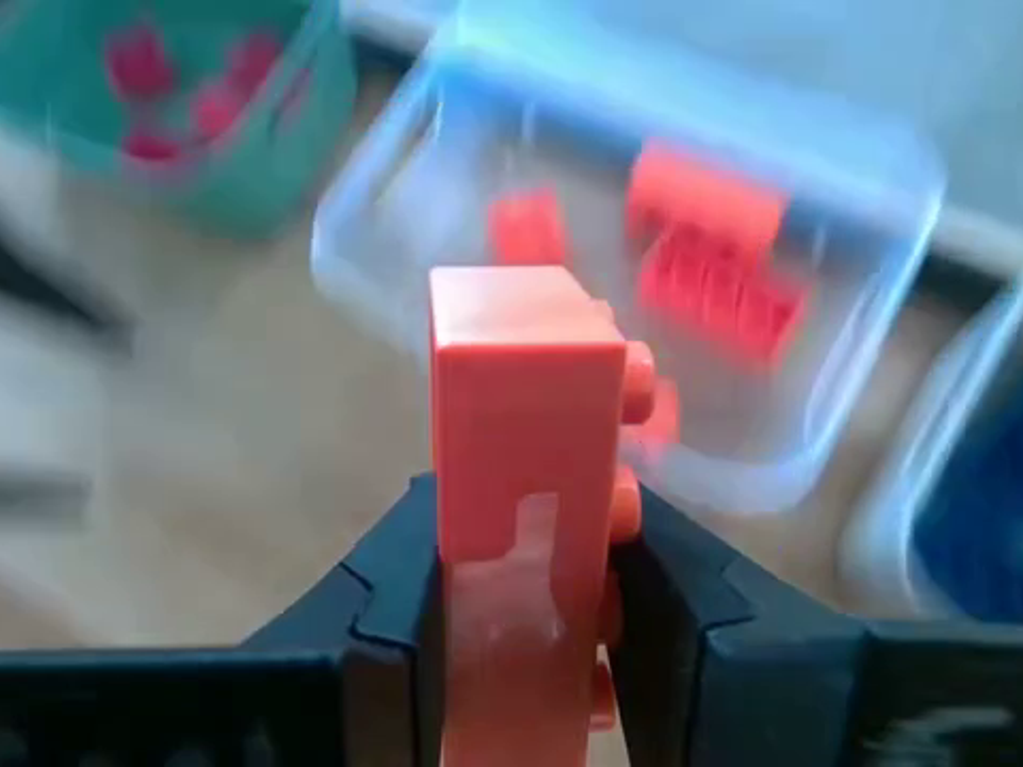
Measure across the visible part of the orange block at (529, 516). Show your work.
Real span ≈ 2.3 cm
Endpoints: (440, 516), (638, 516)
Span in the image = 638 − 440 = 198 px
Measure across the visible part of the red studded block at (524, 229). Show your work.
Real span ≈ 3.3 cm
Endpoints: (489, 234), (560, 225)
Span in the image = √((560 − 489)² + (234 − 225)²) = 72 px
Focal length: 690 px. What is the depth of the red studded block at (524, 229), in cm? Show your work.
Depth = focal length × real span ÷ span in the image = 690 × 3.3 ÷ 72 = 31.6 cm
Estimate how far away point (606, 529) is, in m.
0.075
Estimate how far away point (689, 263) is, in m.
0.301
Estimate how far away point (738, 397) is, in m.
0.303
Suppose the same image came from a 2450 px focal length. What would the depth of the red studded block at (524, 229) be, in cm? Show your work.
Depth = focal length × real span ÷ span in the image = 2450 × 3.3 ÷ 72 = 112.3 cm
